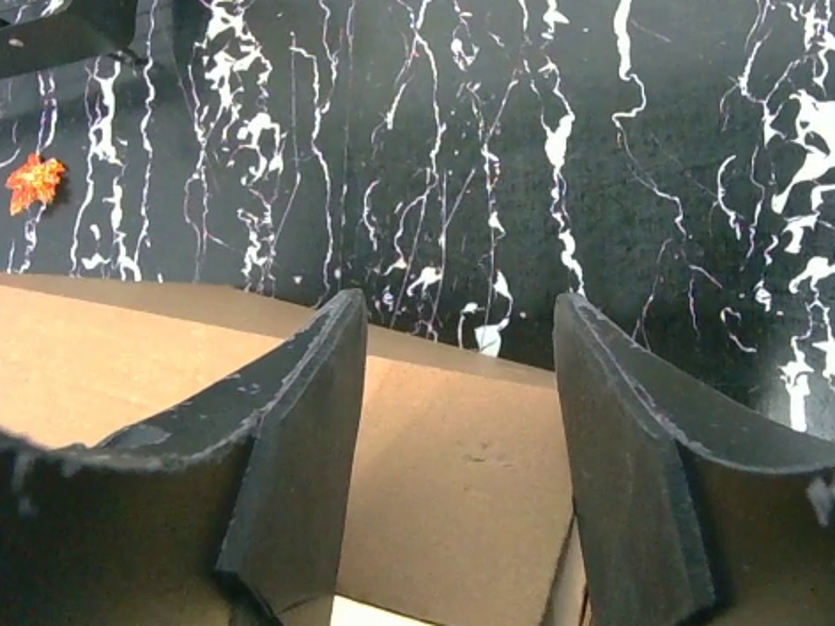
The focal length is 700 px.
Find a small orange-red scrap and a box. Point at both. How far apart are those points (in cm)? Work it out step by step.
Small orange-red scrap: pixel (32, 181), depth: about 48.1 cm
Box: pixel (462, 540), depth: about 15.0 cm
Difference in the image plane: about 31.9 cm
Depth difference = 48.1 - 15.0 = 33.1 cm
Straight-line distance = sqrt(difference in the image plane^2 + depth difference^2) = sqrt(31.9^2 + 33.1^2) = 46.0 cm
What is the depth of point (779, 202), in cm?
31.9
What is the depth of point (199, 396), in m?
0.090
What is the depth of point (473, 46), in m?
0.388
